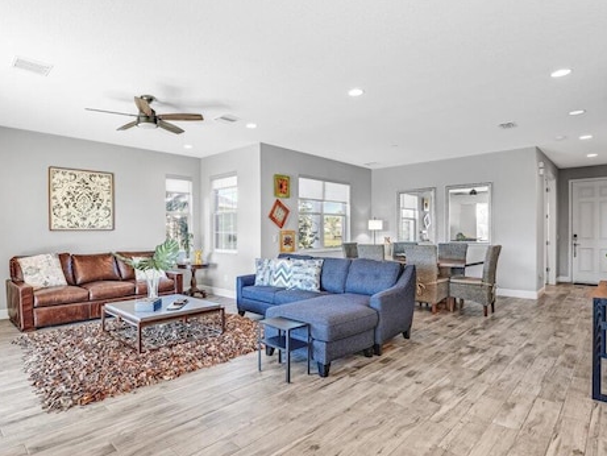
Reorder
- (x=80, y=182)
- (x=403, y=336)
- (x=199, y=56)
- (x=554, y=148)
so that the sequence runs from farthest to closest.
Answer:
(x=554, y=148) > (x=80, y=182) > (x=403, y=336) > (x=199, y=56)

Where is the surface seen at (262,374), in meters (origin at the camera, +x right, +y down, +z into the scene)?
(-0.36, 1.25, 3.17)

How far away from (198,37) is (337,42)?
1089mm

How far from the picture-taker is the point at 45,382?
2.80m

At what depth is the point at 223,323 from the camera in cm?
424

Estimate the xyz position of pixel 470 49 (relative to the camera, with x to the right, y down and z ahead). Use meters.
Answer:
(1.33, -1.45, 3.25)

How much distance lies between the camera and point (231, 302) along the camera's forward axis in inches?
248

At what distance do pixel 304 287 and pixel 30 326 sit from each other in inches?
135

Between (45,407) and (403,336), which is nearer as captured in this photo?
(45,407)

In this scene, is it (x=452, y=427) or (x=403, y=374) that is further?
(x=403, y=374)

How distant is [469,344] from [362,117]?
3.00 meters

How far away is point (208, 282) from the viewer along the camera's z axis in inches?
286

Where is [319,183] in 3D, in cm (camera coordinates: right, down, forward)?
(28, -90, 773)

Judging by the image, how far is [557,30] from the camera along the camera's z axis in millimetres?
3015

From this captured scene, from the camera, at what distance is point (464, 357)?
3836 millimetres

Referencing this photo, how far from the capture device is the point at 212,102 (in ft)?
14.0

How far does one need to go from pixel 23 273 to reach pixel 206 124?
127 inches

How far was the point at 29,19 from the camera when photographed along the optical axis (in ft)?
7.96

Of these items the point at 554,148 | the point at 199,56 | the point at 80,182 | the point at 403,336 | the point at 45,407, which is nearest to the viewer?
the point at 45,407

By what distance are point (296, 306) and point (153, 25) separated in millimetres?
2647

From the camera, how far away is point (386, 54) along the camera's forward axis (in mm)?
3265

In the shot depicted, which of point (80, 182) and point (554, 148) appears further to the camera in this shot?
point (554, 148)

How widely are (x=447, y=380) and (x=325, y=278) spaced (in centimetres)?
190
